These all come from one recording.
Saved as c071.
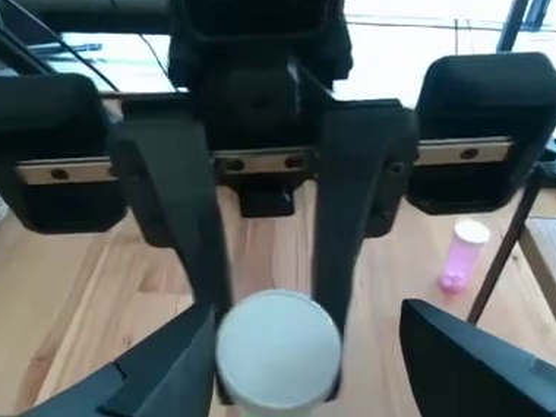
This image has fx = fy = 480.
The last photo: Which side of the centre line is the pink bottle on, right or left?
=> Right.
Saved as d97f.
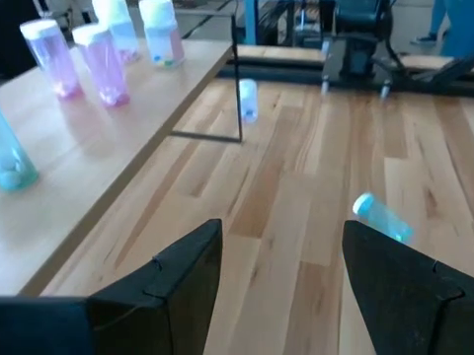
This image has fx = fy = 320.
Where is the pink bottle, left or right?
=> Left.
